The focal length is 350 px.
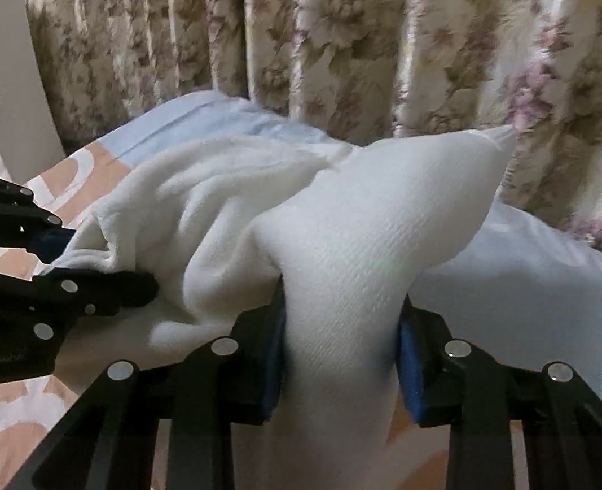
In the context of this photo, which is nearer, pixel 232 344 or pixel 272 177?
pixel 232 344

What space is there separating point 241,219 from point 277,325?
0.200 feet

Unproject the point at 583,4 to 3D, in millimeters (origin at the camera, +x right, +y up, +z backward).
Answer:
(371, 306, -260)

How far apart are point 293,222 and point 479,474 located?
9.8 cm

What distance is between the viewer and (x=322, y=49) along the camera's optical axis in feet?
1.92

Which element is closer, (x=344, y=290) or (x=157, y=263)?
(x=344, y=290)

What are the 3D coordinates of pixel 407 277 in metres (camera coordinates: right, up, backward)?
(0.033, -0.010, -0.104)

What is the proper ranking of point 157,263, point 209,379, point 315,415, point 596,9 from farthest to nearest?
point 596,9
point 157,263
point 315,415
point 209,379

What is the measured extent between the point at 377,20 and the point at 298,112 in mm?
252

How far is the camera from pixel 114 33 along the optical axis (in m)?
1.10

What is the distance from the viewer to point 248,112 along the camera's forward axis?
537 millimetres

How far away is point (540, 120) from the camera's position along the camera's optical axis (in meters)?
0.40

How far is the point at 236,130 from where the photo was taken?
50.4cm

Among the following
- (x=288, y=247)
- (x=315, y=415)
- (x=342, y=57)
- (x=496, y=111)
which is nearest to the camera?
(x=315, y=415)

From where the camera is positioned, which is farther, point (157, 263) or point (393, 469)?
point (393, 469)

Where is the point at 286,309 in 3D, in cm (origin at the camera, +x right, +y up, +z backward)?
(-0.4, -2.0, -10.6)

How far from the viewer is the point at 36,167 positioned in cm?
131.1

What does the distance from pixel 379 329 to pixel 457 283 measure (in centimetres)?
26.2

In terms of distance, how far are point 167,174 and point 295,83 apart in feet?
1.89

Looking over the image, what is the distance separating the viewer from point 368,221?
110 mm

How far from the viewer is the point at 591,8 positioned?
26.2cm

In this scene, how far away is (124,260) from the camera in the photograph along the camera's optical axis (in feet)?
0.44

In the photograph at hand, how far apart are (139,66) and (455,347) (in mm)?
1371
